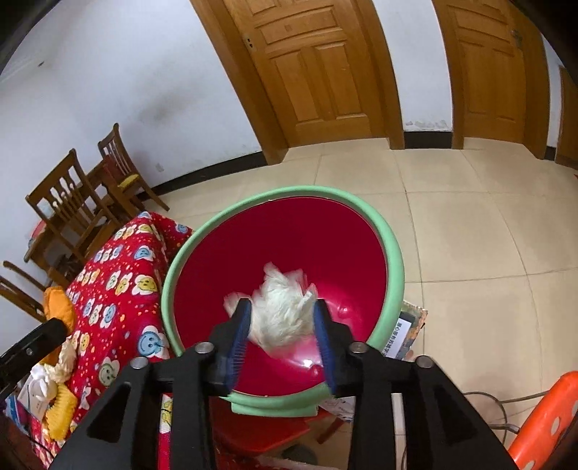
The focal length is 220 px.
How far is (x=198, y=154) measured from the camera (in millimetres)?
1671

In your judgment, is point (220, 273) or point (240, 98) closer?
point (220, 273)

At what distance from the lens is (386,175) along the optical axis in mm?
1090

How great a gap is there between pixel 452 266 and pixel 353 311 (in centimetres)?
56.6

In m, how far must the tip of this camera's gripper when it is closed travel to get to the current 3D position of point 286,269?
0.234

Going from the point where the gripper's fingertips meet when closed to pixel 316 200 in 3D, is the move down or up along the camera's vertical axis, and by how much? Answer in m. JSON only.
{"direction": "up", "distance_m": 0.092}

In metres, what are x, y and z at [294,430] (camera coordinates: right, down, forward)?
(0.013, 0.230, 0.212)

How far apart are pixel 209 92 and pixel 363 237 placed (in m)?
1.568

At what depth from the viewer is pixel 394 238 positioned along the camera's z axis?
176 millimetres

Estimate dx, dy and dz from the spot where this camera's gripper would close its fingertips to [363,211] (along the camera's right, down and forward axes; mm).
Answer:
(75, -71, 75)

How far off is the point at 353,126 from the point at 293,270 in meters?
1.447

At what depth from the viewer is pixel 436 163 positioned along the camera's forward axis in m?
1.014

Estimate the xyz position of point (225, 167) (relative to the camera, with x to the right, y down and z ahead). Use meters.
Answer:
(-0.482, -0.656, 1.711)

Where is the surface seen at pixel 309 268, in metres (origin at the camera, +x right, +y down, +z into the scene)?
(0.042, 0.035, 0.367)

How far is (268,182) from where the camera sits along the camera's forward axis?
4.701ft

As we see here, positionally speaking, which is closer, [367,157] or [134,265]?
[134,265]

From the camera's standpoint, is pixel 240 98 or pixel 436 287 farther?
pixel 240 98

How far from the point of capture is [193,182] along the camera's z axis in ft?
6.252

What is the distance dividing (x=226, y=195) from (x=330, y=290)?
1.322 metres

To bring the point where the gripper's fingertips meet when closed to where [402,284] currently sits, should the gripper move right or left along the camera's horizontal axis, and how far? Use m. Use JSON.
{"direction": "right", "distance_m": 0.090}

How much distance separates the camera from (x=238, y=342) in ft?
0.270

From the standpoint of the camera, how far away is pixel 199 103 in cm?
129.3

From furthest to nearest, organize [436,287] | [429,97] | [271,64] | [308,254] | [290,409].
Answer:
[271,64], [429,97], [436,287], [308,254], [290,409]

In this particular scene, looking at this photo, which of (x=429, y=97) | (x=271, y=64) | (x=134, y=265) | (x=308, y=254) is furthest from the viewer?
(x=271, y=64)

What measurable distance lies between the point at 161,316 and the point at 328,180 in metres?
1.184

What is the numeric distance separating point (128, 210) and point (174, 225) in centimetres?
117.8

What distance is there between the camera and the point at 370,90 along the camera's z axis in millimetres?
1139
